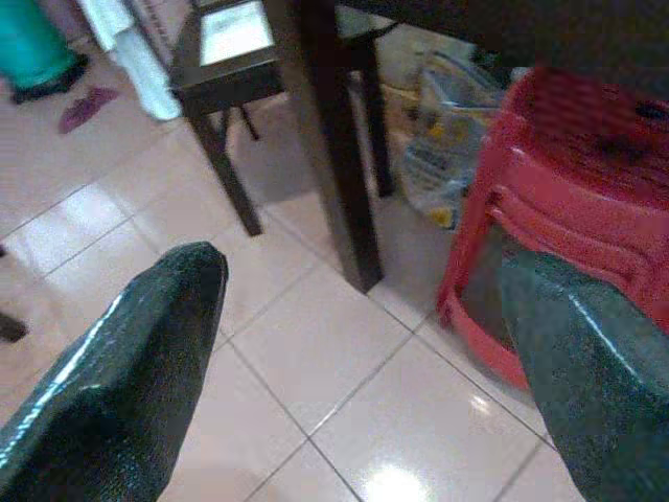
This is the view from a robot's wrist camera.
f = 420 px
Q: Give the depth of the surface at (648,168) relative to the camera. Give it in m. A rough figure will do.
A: 0.39 meters
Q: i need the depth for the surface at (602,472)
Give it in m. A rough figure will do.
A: 0.07 meters
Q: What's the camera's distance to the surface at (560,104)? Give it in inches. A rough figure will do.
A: 18 inches
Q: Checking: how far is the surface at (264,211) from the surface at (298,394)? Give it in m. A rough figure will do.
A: 0.49 meters
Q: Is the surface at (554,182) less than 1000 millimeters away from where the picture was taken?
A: yes
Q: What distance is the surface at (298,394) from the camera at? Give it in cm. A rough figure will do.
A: 81 centimeters
